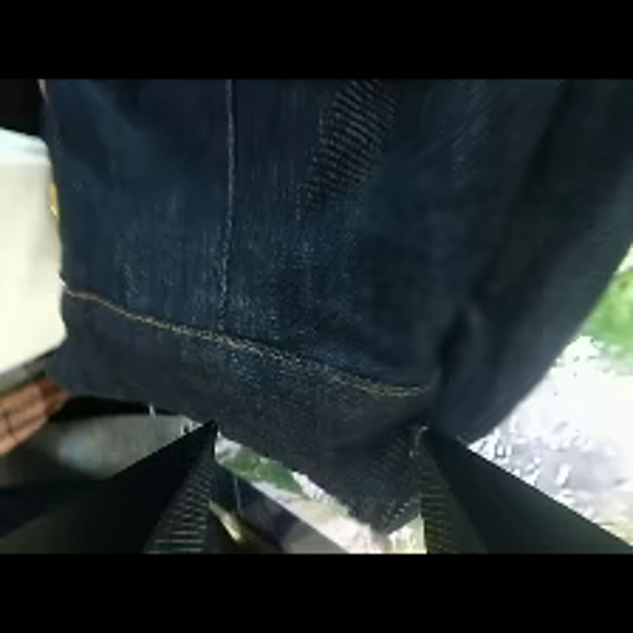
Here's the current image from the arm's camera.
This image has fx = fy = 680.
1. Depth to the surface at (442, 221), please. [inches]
5.7 inches.
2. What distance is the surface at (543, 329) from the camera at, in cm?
16.4 centimetres.
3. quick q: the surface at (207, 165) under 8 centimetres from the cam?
No.
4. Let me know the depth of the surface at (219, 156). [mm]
170 millimetres.
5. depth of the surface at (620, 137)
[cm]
13.5 centimetres.
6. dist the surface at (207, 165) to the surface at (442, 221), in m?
0.064 metres.
